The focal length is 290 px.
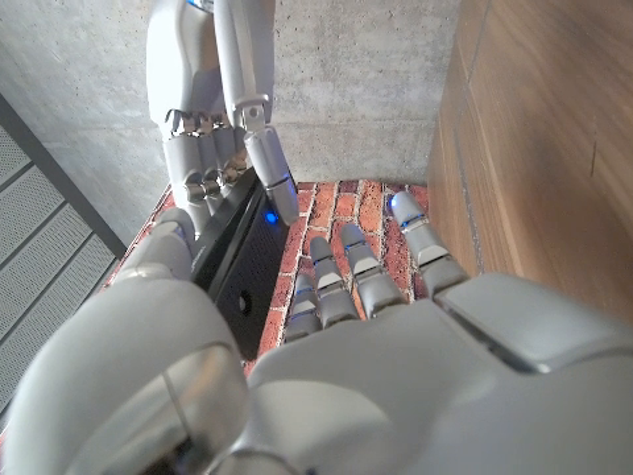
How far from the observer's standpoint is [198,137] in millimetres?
202

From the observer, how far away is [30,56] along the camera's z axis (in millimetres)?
925

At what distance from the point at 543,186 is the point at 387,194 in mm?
631

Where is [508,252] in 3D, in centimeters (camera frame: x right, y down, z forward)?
(19.5, 1.5, 32.7)

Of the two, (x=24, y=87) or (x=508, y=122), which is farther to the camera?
(x=24, y=87)

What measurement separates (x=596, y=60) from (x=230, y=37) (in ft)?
0.787

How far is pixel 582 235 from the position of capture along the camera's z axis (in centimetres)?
21.8

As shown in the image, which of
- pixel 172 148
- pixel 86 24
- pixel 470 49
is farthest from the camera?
pixel 86 24

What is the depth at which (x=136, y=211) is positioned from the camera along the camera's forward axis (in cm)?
137.7

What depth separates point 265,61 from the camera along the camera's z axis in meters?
0.159

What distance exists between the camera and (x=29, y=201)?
44.67 inches

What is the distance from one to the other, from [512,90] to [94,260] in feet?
5.802

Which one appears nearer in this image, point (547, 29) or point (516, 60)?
point (547, 29)

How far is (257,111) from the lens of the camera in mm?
158

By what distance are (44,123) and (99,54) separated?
0.502 metres

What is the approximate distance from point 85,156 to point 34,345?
2.556 ft

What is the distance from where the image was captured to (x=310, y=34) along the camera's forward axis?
0.738 meters

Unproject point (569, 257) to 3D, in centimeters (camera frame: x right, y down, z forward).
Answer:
(17.7, 1.4, 22.9)

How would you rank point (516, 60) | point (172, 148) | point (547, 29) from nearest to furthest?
point (172, 148)
point (547, 29)
point (516, 60)

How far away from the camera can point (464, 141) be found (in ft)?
1.707

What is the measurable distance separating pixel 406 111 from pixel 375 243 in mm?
337

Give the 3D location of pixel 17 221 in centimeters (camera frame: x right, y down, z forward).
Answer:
(-124.4, -6.4, 109.1)

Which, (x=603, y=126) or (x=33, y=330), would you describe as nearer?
(x=603, y=126)
